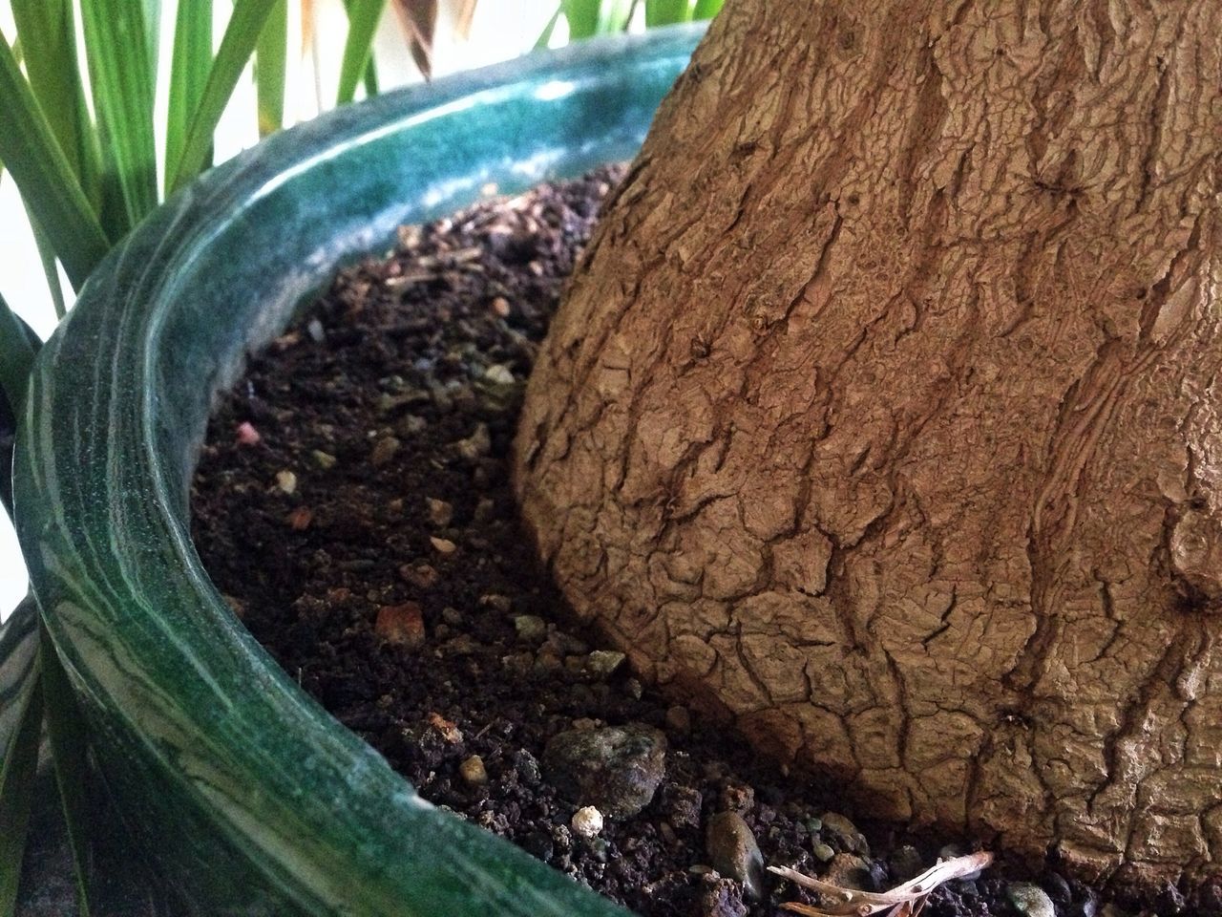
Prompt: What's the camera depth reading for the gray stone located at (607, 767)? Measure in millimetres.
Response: about 410 mm

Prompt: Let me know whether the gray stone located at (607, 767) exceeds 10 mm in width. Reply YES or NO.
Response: YES

